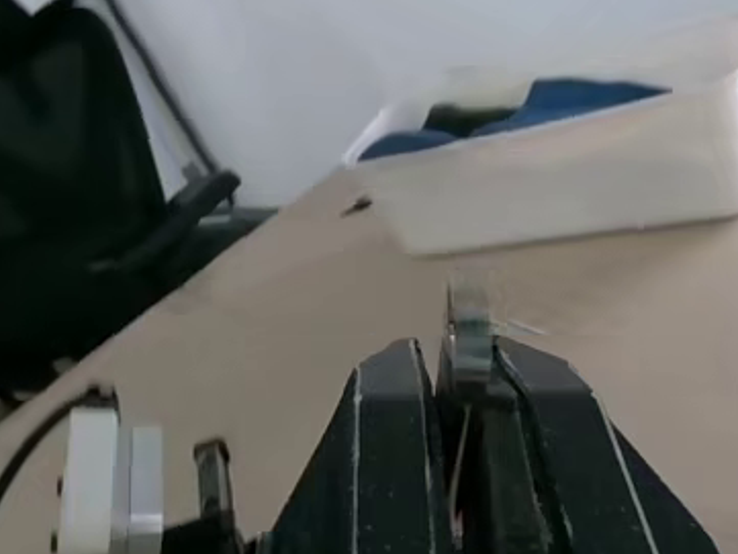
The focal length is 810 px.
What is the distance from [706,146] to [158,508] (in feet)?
1.099

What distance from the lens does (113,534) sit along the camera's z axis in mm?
236

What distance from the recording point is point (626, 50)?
500 millimetres

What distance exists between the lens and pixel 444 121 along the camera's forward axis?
566 millimetres

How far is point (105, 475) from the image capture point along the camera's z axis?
0.811 ft

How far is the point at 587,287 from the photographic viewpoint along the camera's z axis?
462mm

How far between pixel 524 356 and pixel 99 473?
201mm

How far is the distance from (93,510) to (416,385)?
0.191 meters

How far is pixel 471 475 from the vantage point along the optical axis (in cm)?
7.3

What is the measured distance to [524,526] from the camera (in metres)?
0.063

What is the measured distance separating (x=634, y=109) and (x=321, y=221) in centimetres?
36.7

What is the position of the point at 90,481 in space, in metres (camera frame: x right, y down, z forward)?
(-0.085, 0.063, 0.245)

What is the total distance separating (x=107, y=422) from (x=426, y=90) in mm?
409

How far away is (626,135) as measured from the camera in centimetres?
44.1

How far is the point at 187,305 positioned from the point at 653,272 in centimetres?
42.4

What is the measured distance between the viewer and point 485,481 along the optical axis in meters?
0.068

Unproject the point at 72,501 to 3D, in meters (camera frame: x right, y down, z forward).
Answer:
(-0.090, 0.068, 0.241)

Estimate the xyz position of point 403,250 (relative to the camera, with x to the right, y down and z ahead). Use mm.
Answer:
(26, -20, 614)
